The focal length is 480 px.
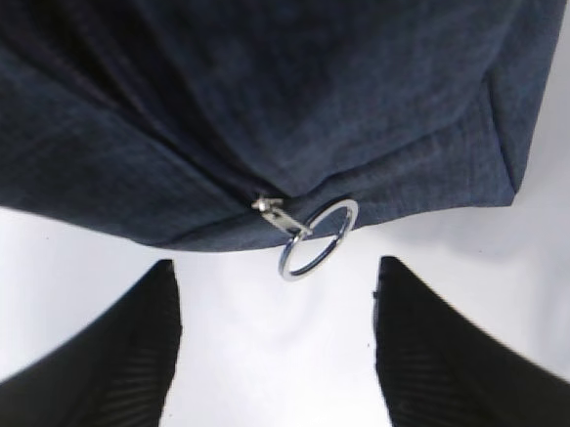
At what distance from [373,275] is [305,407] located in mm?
60

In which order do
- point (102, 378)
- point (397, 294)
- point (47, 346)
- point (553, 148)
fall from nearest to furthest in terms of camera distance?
point (102, 378), point (397, 294), point (553, 148), point (47, 346)

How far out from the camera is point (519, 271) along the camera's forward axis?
0.570 ft

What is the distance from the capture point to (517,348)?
17.1cm

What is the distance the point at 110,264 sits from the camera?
0.25 metres

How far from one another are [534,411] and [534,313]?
12.1 centimetres

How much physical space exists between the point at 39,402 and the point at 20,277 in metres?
0.24

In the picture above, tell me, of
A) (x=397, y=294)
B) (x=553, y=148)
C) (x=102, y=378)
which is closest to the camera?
(x=102, y=378)

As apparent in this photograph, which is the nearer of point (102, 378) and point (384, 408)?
point (102, 378)

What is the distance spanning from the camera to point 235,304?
0.22m

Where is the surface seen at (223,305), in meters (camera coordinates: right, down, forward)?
(-0.028, 0.042, 0.220)

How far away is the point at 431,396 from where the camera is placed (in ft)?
0.28

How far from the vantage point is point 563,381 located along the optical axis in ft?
0.23

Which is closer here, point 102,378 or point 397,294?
point 102,378

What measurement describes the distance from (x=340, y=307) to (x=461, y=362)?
12.3cm

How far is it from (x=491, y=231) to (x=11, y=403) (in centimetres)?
16.1

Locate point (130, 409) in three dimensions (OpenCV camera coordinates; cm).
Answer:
(-2.7, 3.4, 8.6)

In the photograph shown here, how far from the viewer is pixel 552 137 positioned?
6.89 inches

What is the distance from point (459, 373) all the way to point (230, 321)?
0.507 feet

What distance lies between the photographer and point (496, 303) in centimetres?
17.6

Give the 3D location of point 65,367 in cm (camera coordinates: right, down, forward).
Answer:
(-3.4, 2.4, 7.5)

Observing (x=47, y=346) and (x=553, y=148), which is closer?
(x=553, y=148)

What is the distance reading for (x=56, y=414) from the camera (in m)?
0.06
